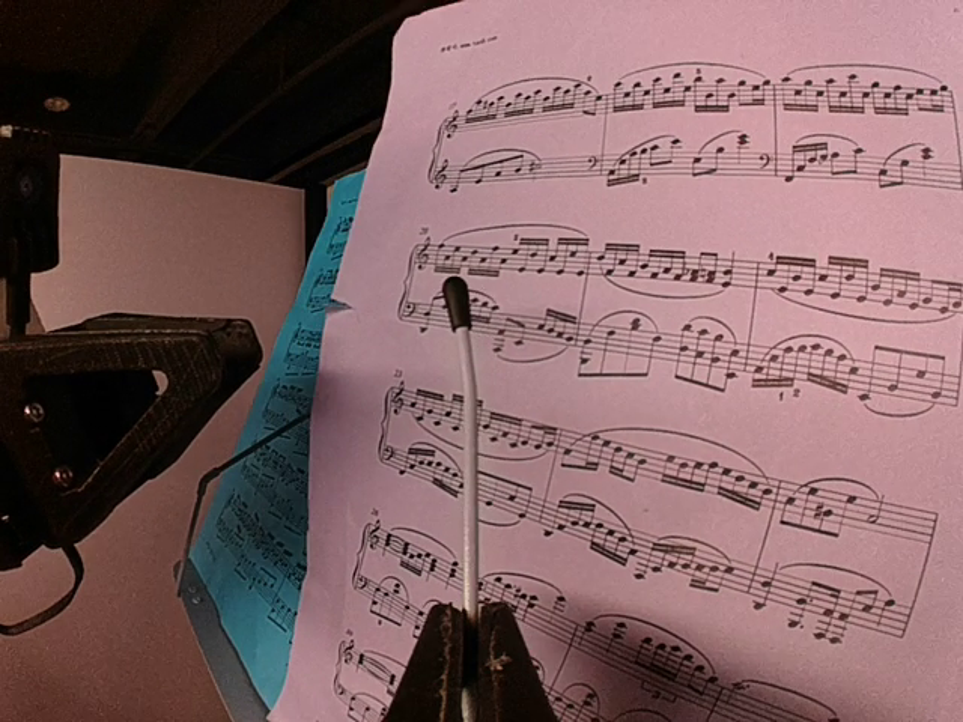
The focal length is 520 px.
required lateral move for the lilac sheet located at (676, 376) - Right
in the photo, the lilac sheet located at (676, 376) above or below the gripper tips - Above
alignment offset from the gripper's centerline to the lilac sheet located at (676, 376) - Right by 1.8 in / up by 1.5 in
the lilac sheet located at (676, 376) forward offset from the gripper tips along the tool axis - 1.4 in
